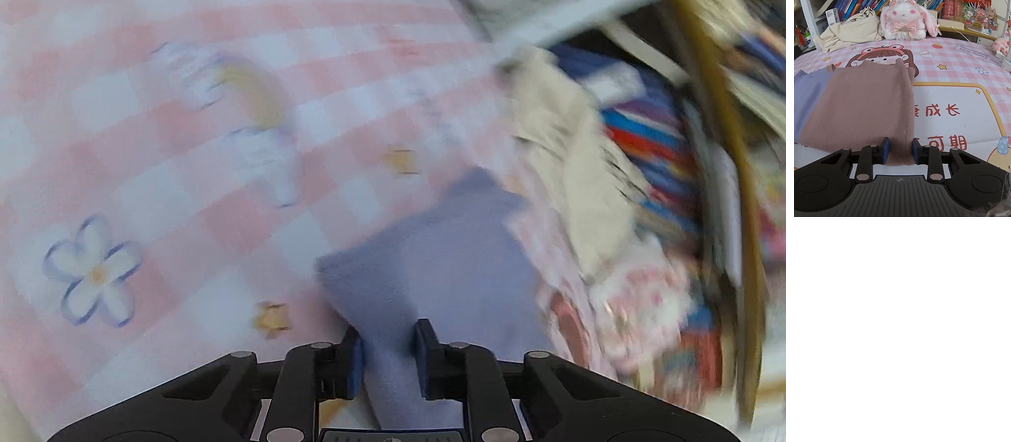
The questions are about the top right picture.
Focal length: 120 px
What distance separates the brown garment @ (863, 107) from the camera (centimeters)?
around 18.8 cm

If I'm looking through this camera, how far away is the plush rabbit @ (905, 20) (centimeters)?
around 35.6 cm

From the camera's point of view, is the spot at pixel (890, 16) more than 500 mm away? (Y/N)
N

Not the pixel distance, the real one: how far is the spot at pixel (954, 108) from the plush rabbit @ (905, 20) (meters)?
around 0.349 m

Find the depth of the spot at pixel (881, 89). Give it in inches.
around 8.2 in

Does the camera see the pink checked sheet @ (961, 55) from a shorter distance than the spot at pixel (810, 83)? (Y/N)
N

